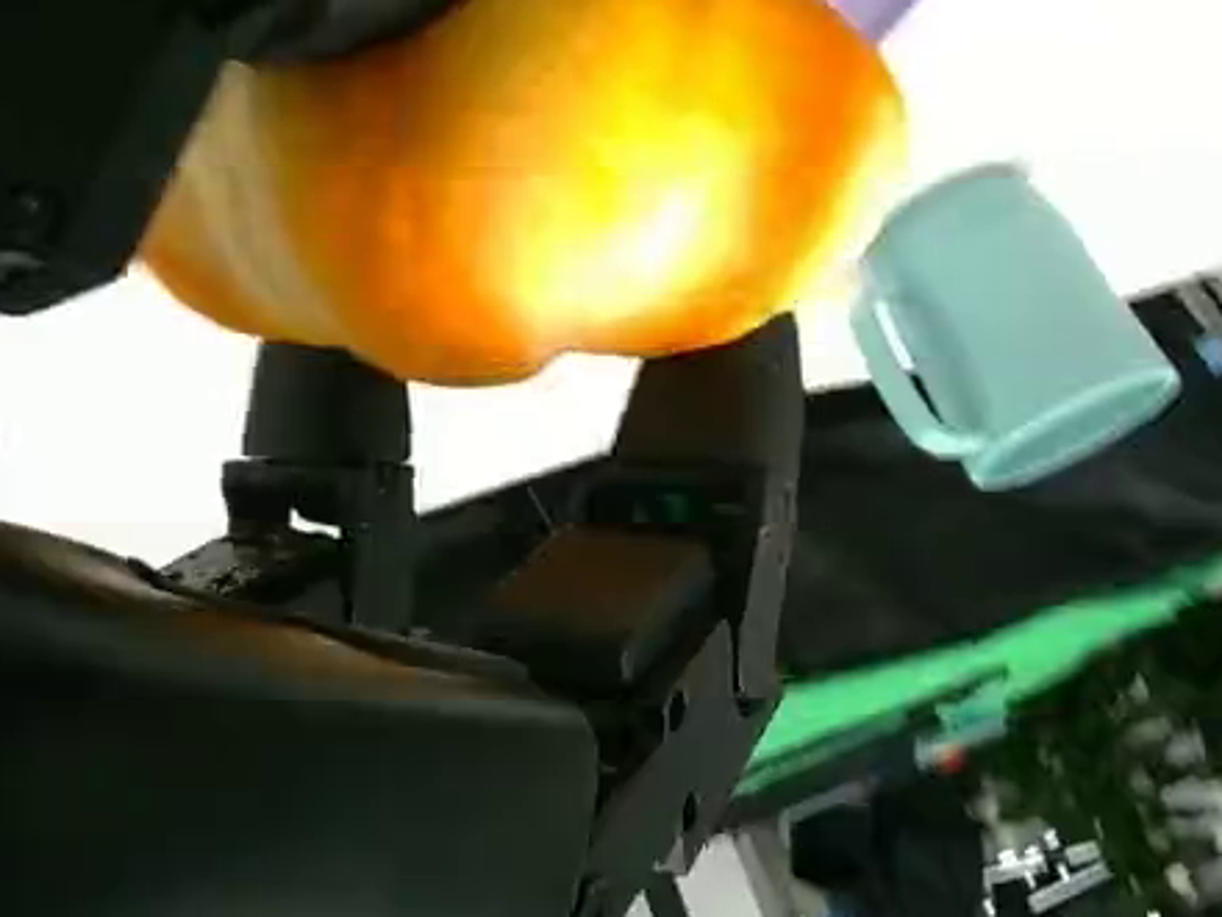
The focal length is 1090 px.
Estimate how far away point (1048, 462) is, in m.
0.397
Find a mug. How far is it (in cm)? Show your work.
Position in the image: (984, 295)
Endpoints: (891, 410), (1094, 263)
Size in the image = √((1094 − 891)² + (410 − 263)²) = 251 px
Actual size ≈ 8.6 cm
Depth = focal length × actual size / size in the image = 1090 × 8.6 / 251 = 37.3 cm
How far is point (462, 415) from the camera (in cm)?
40.4
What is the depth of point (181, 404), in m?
0.329
